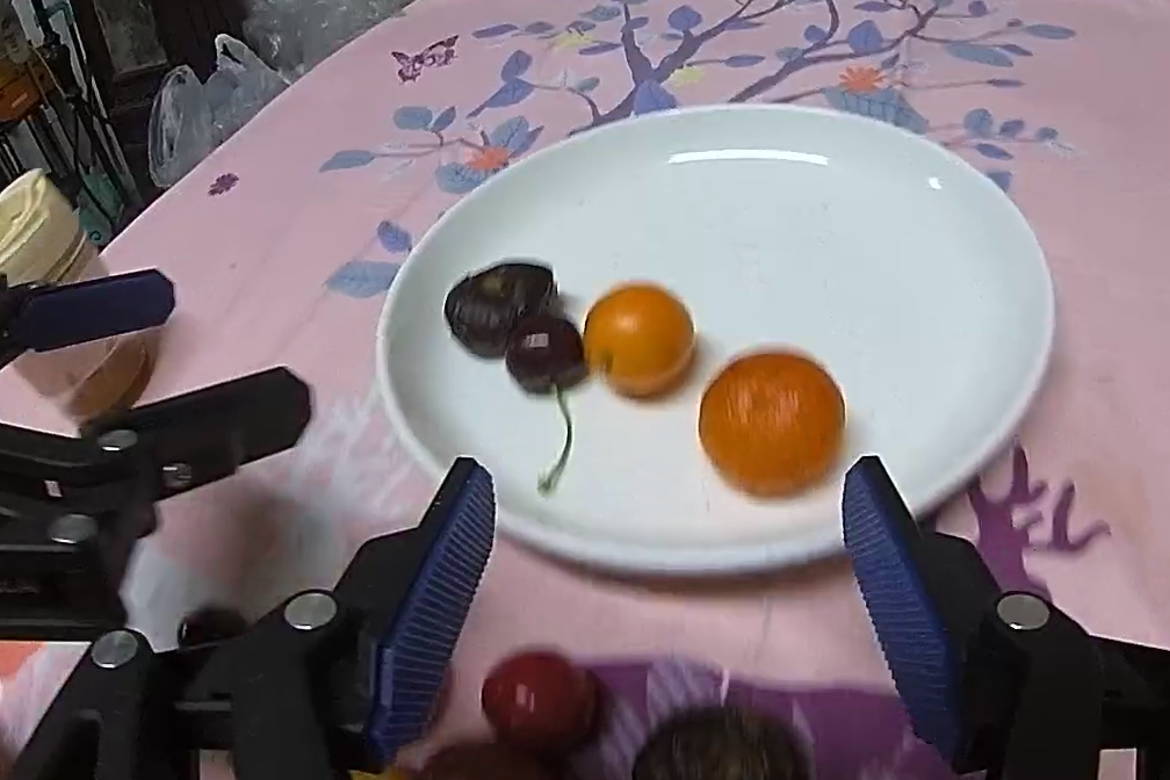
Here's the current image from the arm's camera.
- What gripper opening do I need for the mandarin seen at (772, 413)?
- ~1.7 inches
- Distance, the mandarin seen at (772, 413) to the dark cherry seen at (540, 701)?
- ~4.0 inches
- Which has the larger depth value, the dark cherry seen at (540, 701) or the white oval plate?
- The white oval plate
